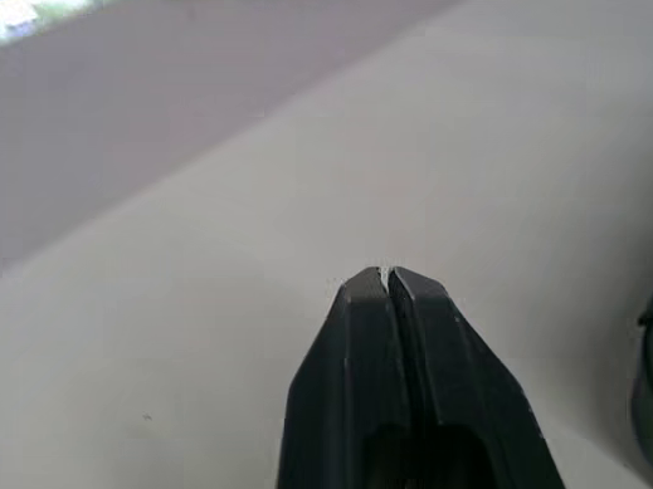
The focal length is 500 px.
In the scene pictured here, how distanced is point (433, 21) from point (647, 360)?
11.08 inches

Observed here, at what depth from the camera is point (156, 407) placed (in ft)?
0.456

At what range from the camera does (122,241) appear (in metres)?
0.199

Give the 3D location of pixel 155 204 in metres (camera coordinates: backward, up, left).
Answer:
(-0.215, 0.017, 0.073)

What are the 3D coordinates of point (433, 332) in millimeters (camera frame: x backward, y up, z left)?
(-69, -12, -15)

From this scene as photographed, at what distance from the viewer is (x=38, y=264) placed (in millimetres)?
201

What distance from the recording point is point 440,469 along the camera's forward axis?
0.200ft

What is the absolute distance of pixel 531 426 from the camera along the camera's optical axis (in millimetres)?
60

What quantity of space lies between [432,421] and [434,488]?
11 millimetres

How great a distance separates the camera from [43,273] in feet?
0.644

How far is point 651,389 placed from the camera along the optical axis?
0.115 meters

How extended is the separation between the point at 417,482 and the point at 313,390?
0.019m

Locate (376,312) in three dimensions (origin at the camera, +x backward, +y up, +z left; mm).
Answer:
(-73, -10, -8)

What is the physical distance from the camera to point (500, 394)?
2.46 inches

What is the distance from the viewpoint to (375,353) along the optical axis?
0.066 metres

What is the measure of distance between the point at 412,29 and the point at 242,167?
0.178m
